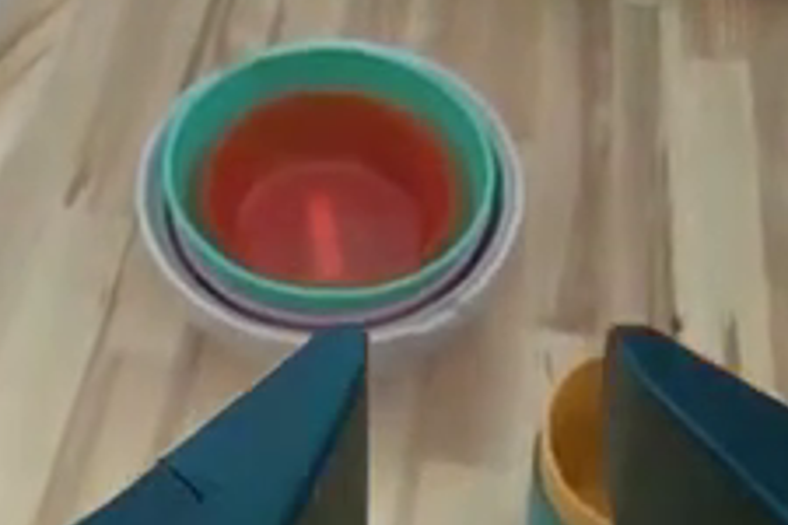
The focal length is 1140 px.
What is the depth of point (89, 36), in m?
0.719
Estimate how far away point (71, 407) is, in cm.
56.3
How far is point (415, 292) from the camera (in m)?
0.492
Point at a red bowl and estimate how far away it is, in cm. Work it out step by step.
Pixel: (330, 169)
Edges: (201, 189), (457, 189)
Span in pixels = 457 - 201 = 256 px
Physical span ≈ 12.4 cm
Depth = focal length * physical span / span in pixels = 1140 * 12.4 / 256 = 55.2 cm
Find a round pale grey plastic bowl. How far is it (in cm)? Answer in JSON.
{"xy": [408, 337], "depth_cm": 49.4}
